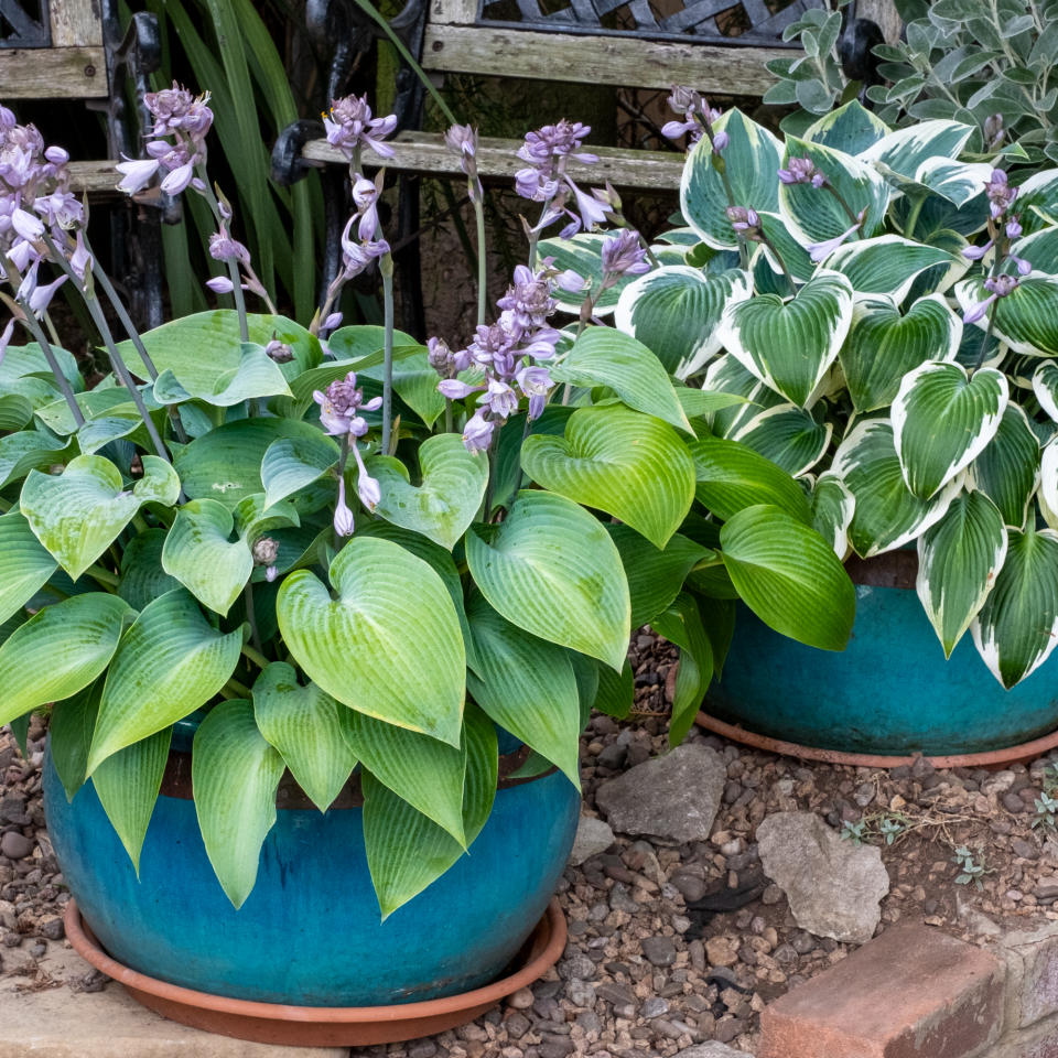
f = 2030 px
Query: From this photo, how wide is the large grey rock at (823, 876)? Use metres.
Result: 0.10 m
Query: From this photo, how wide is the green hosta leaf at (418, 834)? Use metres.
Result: 0.10 m
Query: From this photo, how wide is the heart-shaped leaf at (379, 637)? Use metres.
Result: 0.16 m
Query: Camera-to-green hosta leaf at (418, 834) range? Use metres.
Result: 1.60 m
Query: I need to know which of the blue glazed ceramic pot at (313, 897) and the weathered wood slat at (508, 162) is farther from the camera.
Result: the weathered wood slat
